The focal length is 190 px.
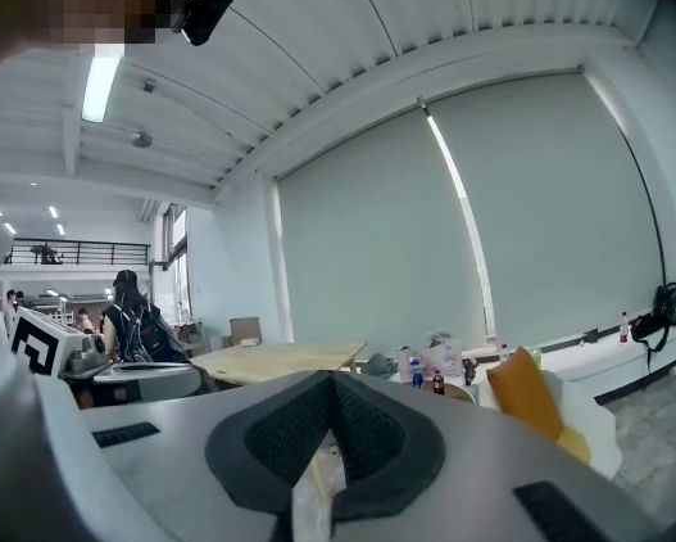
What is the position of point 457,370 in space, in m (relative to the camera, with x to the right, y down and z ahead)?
(0.836, 0.684, 1.145)

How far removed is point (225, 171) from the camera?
227.5cm

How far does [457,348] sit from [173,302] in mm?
6881

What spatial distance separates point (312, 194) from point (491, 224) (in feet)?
5.336

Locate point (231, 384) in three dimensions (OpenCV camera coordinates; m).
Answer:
(-0.641, 0.687, 0.976)

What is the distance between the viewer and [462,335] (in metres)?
1.270

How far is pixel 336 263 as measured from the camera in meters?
1.794

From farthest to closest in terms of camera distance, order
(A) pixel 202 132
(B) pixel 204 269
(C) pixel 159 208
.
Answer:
(C) pixel 159 208, (B) pixel 204 269, (A) pixel 202 132

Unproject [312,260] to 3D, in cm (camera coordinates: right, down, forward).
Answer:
(-25.6, -11.0, 192.7)

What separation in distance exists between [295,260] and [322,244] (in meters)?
0.371

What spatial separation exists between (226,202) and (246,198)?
0.565m

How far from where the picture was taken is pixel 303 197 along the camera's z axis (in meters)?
2.001

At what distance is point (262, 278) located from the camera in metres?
2.021

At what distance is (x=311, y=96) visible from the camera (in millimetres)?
1527

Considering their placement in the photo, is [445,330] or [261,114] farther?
[261,114]

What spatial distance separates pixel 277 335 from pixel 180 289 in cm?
456.1

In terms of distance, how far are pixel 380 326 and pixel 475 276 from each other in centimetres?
83.4

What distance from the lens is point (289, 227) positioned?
2089mm

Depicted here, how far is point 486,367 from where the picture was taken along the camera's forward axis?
1.104m

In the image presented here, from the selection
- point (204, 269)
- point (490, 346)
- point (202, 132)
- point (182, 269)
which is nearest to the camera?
point (490, 346)

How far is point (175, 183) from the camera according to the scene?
6.617 feet

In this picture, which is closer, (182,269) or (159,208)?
(182,269)
